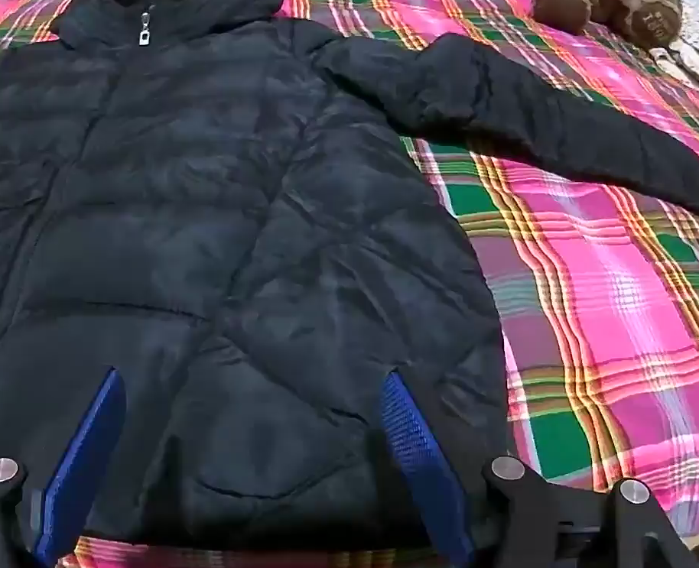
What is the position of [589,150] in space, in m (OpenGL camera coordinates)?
(0.232, 0.118, -0.390)

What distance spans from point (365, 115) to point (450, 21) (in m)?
0.43

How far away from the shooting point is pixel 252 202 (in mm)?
266

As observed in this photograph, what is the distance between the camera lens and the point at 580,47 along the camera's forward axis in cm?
65.9

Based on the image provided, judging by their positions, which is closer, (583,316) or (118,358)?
(118,358)

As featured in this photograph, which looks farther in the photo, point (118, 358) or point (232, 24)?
point (232, 24)

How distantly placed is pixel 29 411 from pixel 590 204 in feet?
1.36

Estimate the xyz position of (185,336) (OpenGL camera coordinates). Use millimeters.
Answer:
(-71, -24, -196)

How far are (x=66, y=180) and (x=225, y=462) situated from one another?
219 mm

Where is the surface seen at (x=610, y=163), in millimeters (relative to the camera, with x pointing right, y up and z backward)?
(252, 105, -386)

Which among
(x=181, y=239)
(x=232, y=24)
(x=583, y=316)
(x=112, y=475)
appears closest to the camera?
(x=112, y=475)

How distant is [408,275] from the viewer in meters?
0.23

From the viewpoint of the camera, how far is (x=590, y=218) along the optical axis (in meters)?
0.35

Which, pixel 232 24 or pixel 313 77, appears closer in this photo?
pixel 313 77

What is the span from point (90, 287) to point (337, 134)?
0.20m

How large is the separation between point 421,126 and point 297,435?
11.59 inches

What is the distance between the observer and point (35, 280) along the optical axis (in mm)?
204

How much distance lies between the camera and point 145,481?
157mm

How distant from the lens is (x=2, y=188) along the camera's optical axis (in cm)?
25.4

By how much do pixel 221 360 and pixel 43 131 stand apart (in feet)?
0.90

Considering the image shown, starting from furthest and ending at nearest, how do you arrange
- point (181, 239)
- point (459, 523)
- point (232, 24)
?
1. point (232, 24)
2. point (181, 239)
3. point (459, 523)

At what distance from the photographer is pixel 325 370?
189 mm

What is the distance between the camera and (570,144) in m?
0.39
